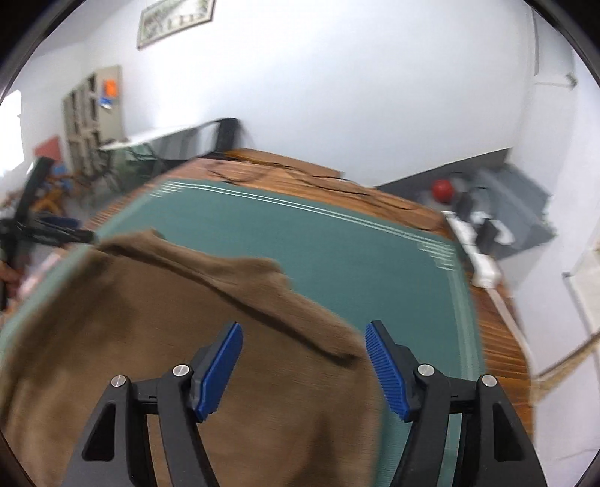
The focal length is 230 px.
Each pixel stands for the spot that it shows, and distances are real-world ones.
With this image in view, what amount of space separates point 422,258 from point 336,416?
0.32 m

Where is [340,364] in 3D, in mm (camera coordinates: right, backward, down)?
(36, -214, 101)

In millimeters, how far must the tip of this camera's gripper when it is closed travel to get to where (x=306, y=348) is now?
110

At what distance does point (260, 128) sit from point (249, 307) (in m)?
1.97

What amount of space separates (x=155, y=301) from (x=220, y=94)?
2.17m

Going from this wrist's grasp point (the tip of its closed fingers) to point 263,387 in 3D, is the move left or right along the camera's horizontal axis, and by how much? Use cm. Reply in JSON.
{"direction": "left", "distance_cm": 4.0}

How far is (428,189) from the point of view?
1.69 meters

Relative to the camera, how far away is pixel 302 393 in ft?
0.63

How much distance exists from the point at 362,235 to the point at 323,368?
0.907 feet

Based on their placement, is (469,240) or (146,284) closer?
(146,284)

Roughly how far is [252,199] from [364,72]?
1599mm

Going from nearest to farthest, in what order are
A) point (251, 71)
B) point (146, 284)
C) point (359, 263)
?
point (146, 284) → point (359, 263) → point (251, 71)

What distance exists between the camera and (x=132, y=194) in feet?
1.65

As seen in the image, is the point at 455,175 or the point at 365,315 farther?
the point at 455,175

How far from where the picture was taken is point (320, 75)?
4.409ft

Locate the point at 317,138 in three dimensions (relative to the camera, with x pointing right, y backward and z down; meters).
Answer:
(0.104, -1.702, -1.033)

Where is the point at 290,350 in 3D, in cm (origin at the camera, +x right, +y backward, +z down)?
(-1.4, -22.4, 8.8)

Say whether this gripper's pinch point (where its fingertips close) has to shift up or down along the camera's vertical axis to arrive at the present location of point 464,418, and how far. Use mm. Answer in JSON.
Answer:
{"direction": "down", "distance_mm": 22}

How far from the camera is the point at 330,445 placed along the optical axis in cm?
15.3

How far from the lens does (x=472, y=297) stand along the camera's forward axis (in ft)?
1.06

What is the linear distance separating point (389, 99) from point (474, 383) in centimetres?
190.3

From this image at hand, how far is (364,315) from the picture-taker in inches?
11.24

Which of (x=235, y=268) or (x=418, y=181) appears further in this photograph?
(x=418, y=181)

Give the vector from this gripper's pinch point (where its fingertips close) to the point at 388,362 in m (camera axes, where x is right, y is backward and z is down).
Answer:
(0.032, 0.048, 0.003)

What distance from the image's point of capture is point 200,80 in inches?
59.72

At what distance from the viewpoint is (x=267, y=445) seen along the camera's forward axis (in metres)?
0.15

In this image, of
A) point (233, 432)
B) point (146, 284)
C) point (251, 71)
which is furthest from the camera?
point (251, 71)
